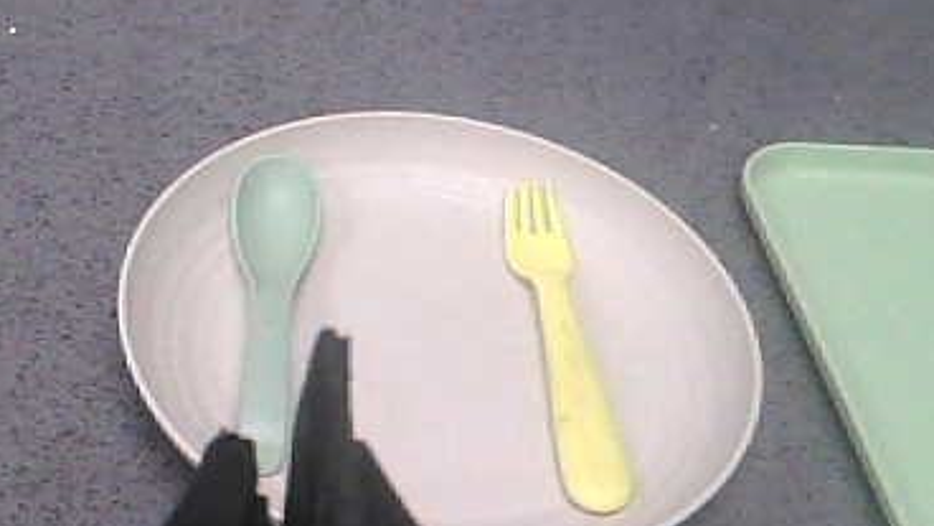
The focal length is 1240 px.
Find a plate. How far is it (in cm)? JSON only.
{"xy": [409, 275], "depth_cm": 48.7}
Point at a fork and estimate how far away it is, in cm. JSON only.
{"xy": [595, 476], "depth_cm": 40.9}
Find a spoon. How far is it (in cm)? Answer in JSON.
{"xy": [275, 199], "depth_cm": 49.0}
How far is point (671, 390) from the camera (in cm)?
44.7
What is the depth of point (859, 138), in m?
0.585
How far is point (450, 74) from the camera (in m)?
0.603
